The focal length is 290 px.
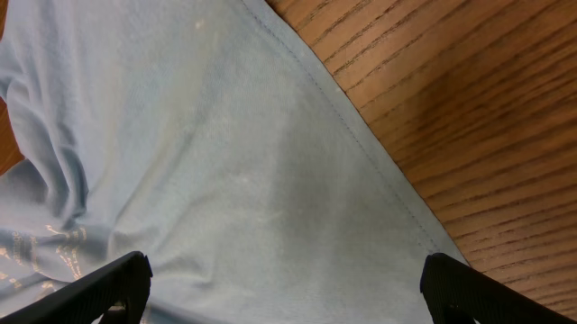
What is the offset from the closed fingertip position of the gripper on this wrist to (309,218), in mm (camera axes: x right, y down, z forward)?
(15, 1, 86)

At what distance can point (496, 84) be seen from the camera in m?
0.13

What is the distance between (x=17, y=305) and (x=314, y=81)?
0.43m

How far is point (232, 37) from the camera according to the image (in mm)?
165

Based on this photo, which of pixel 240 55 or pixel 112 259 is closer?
pixel 240 55

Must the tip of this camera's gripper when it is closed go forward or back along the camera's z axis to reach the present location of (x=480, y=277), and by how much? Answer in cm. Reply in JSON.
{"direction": "back", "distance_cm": 2.2}

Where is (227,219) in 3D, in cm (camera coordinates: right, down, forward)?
(-4.0, 4.0, 20.2)

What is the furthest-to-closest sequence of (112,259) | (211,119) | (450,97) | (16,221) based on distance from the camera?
(16,221) → (112,259) → (211,119) → (450,97)

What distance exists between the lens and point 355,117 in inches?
6.09

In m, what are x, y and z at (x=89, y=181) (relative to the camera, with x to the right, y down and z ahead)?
(-0.163, 0.017, 0.240)

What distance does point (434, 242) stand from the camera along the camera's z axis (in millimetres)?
159

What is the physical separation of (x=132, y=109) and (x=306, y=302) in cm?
18.0

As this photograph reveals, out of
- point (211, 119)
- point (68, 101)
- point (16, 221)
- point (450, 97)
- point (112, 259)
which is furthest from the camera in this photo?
point (16, 221)

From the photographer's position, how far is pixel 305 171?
17.3 centimetres

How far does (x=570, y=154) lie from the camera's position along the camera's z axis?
0.13 metres

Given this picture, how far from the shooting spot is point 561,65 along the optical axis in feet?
0.40

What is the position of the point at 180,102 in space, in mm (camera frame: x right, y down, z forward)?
(-68, -38, 189)

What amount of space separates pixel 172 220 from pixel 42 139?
13.9 centimetres

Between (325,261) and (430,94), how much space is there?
11.5 cm

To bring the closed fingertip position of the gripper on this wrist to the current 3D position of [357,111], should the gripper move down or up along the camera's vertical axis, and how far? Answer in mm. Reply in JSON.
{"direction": "up", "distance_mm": 61}

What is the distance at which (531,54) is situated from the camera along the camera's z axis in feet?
0.40

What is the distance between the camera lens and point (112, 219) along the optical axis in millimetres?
245

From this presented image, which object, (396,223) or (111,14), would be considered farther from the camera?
(111,14)

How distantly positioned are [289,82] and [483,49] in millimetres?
92

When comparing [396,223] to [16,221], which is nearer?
[396,223]

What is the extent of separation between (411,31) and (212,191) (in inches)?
5.92

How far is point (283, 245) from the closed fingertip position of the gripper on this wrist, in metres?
0.10
